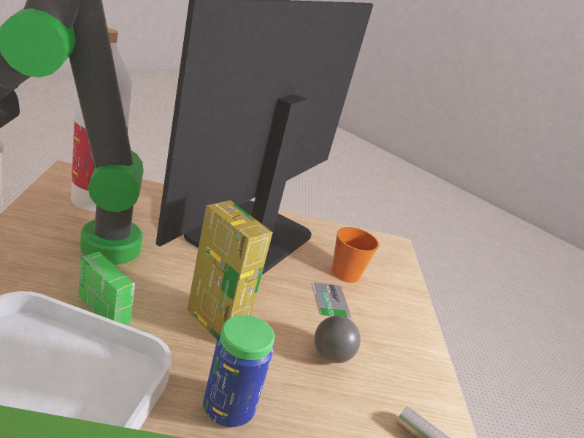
1. Check whether the width of the ball @ column 337, row 339 is under 41 mm.
(A) No
(B) Yes
A
2. Q: distance between the card @ column 331, row 300 and the ball @ column 337, row 339?
(A) 112 mm
(B) 167 mm
B
3. For this image, determine the depth of the box @ column 227, row 265.
(A) 1005 mm
(B) 698 mm
B
